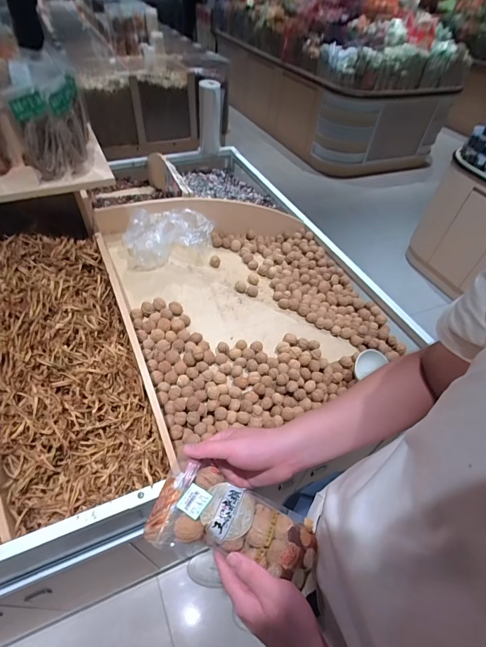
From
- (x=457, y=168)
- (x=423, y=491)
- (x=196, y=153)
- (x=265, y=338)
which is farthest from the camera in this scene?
(x=457, y=168)

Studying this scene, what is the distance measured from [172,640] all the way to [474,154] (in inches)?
115.12

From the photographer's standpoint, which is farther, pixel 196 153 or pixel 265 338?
pixel 196 153

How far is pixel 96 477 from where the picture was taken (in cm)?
60.2

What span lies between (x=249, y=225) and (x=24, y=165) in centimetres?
64.5

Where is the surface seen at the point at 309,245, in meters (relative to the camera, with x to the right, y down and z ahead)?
(0.225, -0.250, 1.195)

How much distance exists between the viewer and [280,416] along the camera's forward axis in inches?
30.15

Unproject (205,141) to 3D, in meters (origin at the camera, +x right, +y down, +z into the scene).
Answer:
(-0.166, -0.759, 1.547)

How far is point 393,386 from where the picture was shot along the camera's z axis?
1.413ft

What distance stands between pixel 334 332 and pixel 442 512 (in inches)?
27.54

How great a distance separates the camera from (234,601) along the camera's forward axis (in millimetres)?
327

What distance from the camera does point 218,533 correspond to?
0.339 meters

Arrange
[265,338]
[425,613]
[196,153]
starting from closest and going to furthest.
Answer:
[425,613] < [265,338] < [196,153]

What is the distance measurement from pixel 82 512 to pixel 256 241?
929mm

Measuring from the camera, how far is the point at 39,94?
624 mm

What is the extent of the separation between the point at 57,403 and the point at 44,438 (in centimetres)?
6.7

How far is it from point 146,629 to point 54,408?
0.975 metres

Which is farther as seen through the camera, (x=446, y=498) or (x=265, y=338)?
(x=265, y=338)

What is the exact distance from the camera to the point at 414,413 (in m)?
0.418

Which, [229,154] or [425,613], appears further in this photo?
[229,154]

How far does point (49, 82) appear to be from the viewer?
0.647 meters

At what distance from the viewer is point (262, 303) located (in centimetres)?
94.2

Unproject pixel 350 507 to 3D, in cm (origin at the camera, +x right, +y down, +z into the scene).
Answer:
(11.9, 20.6, 34.5)
